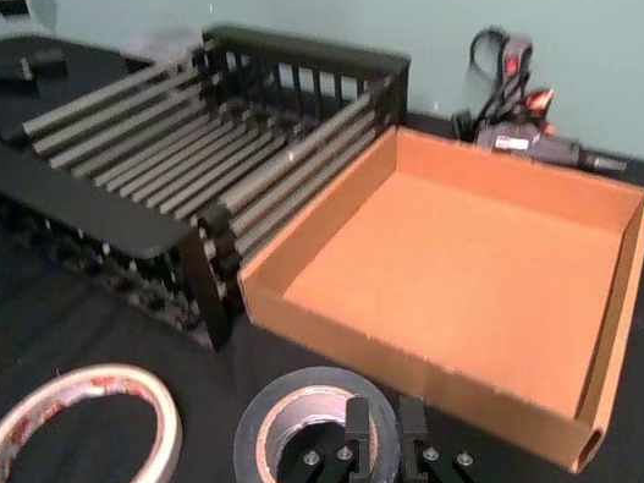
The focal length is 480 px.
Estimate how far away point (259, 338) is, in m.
0.293
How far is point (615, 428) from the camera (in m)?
0.244
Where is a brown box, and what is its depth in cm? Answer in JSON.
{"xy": [462, 259], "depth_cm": 33.8}
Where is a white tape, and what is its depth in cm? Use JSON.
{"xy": [97, 384], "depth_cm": 26.5}
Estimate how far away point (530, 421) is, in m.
0.221
